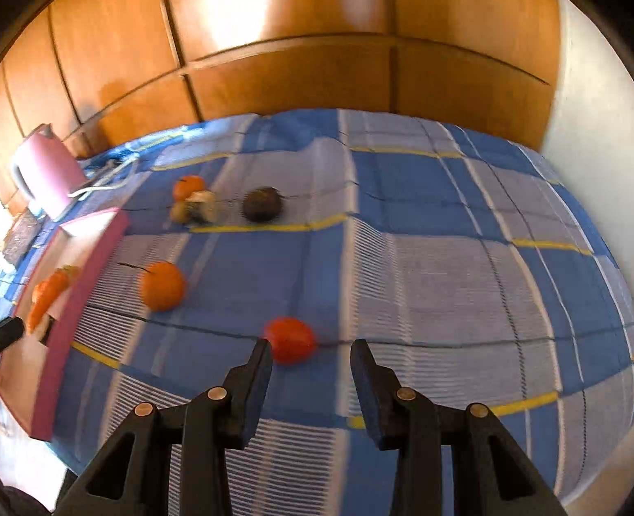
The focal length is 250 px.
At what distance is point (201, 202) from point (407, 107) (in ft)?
1.347

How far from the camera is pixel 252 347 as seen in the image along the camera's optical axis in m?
0.155

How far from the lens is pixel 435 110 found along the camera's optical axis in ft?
1.289

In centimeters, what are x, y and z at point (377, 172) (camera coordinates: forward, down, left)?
(28.1, -10.2, -7.2)

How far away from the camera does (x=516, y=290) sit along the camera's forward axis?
0.164 m

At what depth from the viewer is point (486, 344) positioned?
13.8 centimetres

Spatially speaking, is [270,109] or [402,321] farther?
[270,109]

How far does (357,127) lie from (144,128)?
48.4 cm

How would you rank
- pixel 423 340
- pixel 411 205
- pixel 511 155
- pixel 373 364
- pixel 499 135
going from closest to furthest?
1. pixel 373 364
2. pixel 423 340
3. pixel 411 205
4. pixel 511 155
5. pixel 499 135

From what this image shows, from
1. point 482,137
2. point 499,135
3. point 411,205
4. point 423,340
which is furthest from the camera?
point 499,135

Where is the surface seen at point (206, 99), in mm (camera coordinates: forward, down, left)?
(406, -329, 220)

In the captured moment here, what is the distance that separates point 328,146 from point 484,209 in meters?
0.200

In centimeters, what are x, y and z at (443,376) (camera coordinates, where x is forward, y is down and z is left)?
(12.8, 7.1, -7.9)

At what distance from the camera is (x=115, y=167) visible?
45.9 cm

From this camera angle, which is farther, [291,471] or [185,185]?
[185,185]

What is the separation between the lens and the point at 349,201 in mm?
223

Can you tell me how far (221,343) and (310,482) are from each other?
0.355ft

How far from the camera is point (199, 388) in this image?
136 mm

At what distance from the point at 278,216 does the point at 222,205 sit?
0.077 m

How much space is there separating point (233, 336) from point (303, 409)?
0.227 ft

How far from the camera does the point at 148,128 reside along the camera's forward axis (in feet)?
1.426

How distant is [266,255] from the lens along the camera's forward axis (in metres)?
0.211

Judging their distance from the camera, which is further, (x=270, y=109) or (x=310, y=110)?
(x=270, y=109)
